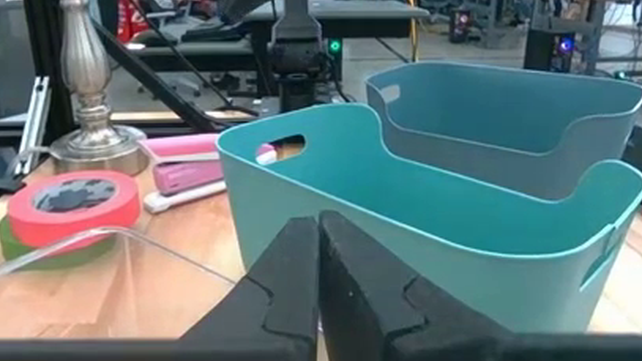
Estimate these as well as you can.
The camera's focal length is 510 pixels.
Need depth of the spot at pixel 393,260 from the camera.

It's 8.2 cm away.

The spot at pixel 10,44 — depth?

Depth: 174.4 cm.

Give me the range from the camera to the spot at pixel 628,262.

Maybe 47.7 cm.

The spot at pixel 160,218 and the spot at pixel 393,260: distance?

Approximately 48.7 cm.

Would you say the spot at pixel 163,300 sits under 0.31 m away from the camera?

no

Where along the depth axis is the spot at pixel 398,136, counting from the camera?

The camera is 57.7 cm from the spot at pixel 398,136.

